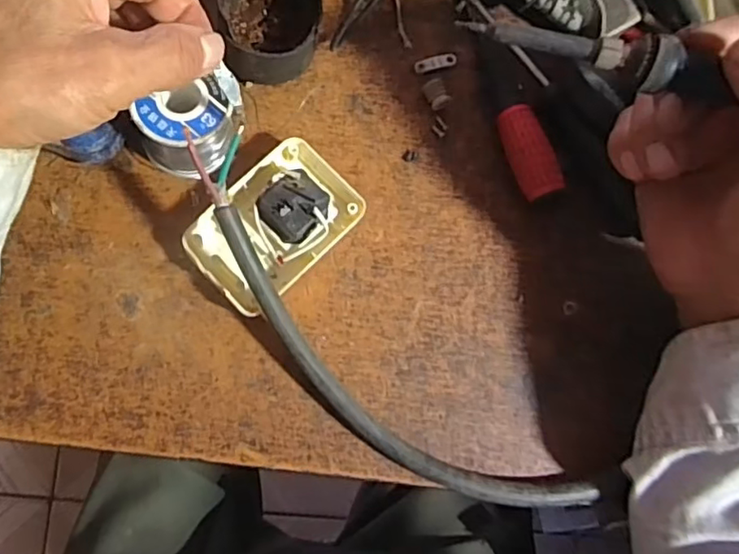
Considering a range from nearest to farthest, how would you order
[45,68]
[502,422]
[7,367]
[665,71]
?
[45,68] < [665,71] < [7,367] < [502,422]

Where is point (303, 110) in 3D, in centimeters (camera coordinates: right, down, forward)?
(-4.0, -9.8, 34.6)

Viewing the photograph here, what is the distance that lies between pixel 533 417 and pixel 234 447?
0.157m

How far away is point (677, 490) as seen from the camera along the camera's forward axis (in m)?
0.306

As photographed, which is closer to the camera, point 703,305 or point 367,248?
point 703,305

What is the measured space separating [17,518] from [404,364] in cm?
95.4

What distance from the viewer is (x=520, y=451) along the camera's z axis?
33.9cm

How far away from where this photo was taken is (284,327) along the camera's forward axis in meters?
0.301

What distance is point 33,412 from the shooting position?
0.288m

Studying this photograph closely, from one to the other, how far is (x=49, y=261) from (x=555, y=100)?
298mm

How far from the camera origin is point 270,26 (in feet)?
1.096

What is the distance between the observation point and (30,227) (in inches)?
11.89

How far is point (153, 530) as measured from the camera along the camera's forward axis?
21.51 inches

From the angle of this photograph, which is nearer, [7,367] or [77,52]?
[77,52]

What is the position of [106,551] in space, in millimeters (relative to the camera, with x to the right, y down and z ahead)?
(-241, 248, 534)

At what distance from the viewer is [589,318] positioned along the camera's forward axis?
0.363 m

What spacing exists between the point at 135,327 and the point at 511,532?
18.26 inches

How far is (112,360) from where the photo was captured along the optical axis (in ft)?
0.987

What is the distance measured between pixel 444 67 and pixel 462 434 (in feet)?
0.687

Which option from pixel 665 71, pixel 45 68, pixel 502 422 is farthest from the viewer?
pixel 502 422

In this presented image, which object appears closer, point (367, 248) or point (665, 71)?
point (665, 71)

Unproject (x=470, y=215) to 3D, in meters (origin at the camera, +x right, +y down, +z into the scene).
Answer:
(0.054, -0.036, 0.356)

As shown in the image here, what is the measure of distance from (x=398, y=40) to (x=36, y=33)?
0.757 feet
